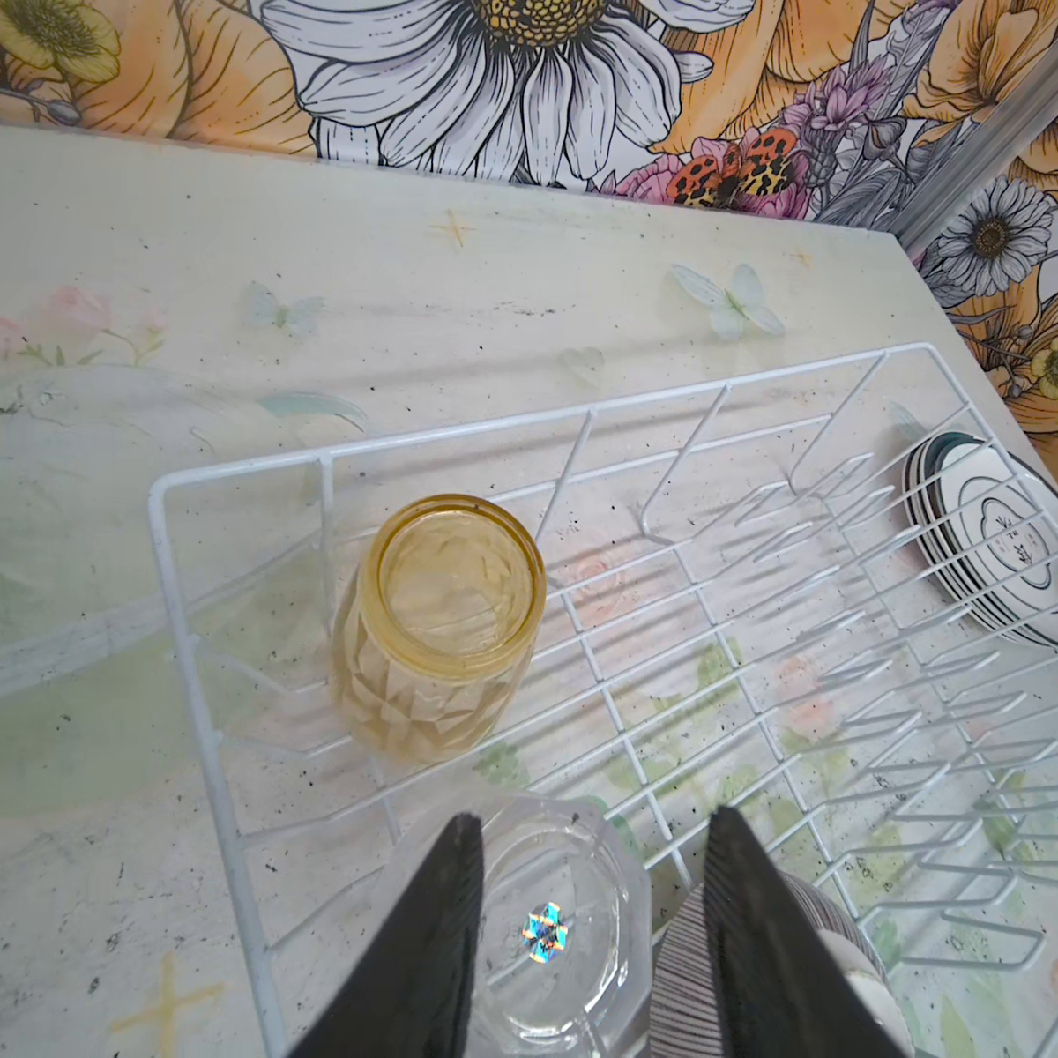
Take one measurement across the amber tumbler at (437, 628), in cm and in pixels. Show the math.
True span ≈ 10.1 cm
Edges: (374, 748), (501, 507)
Span in pixels = √((501 - 374)² + (748 - 507)²) = 272 px
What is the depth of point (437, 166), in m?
0.482
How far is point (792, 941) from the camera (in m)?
0.068
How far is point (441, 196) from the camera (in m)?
0.448
